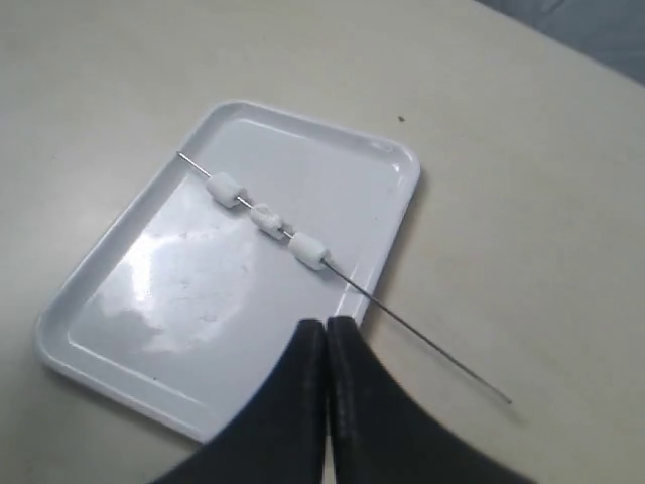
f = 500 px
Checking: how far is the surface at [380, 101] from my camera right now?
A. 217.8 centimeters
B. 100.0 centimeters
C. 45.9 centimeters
C. 45.9 centimeters
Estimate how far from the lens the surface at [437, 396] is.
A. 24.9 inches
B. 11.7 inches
B. 11.7 inches
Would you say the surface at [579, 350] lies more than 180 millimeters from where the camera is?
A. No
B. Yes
B. Yes
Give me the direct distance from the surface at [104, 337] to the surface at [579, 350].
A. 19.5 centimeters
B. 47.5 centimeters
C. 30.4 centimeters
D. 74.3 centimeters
C. 30.4 centimeters
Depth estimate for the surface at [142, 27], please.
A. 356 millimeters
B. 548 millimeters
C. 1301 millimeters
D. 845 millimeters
B. 548 millimeters
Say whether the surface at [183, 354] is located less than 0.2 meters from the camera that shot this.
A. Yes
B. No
B. No
